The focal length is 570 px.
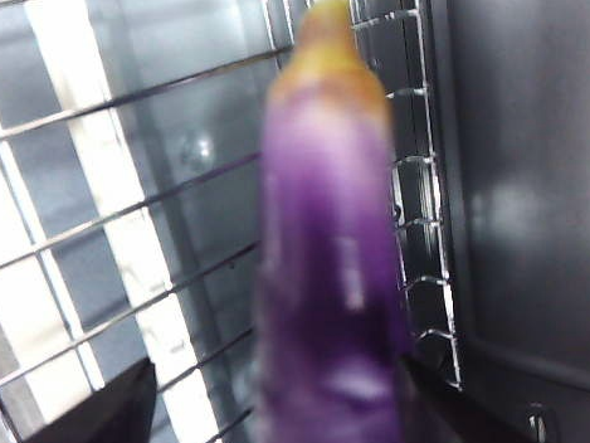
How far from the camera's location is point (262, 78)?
235 mm

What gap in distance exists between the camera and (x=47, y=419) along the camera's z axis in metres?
0.195

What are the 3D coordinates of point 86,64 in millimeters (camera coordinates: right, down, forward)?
(-68, -51, 185)

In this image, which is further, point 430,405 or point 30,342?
point 30,342

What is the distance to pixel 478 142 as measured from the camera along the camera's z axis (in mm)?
257

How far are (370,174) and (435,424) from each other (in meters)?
0.064

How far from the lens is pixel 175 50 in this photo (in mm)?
207

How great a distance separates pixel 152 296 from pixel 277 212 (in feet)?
0.302

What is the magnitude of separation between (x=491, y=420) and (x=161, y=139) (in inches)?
6.11

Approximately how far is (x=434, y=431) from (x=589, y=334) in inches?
7.82

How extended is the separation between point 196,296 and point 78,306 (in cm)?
4.9

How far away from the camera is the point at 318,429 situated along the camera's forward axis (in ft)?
0.431

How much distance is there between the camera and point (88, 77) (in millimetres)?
186

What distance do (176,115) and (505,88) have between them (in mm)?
136

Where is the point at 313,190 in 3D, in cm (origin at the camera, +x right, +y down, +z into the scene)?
(0.5, -0.8, 13.9)

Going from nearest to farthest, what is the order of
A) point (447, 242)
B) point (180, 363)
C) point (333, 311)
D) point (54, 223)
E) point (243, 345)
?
point (333, 311) → point (54, 223) → point (180, 363) → point (243, 345) → point (447, 242)

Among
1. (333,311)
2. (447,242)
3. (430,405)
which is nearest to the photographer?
(430,405)

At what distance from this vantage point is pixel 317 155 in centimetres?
13.9

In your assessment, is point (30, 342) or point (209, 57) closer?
point (30, 342)

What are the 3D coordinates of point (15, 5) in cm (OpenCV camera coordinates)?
(-8.2, -6.3, 16.6)

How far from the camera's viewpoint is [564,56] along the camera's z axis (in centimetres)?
22.7

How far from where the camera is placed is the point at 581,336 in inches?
10.39

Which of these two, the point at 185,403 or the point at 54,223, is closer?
the point at 54,223
